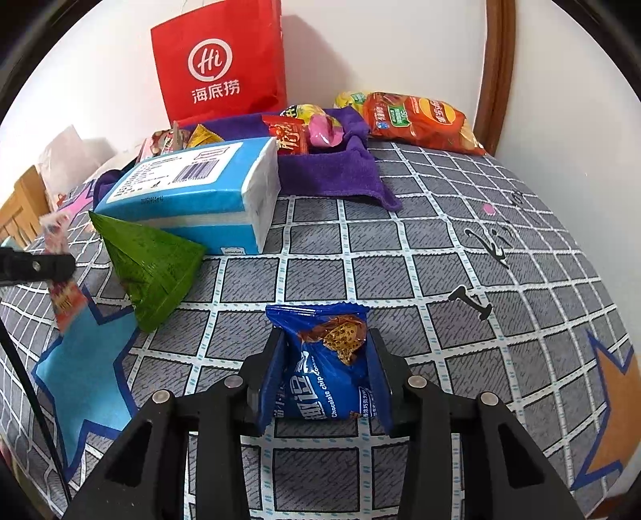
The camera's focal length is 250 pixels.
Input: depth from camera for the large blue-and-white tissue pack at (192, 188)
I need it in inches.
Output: I'd estimate 5.1 inches.
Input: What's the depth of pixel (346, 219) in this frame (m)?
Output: Approximately 0.192 meters.
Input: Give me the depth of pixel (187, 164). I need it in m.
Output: Pixel (187, 164) sits about 0.151 meters away.
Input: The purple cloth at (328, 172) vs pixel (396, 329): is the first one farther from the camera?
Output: yes
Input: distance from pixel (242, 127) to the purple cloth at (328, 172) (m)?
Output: Looks like 0.243 meters.
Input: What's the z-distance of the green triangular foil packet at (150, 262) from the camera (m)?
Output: 0.121 meters or so.
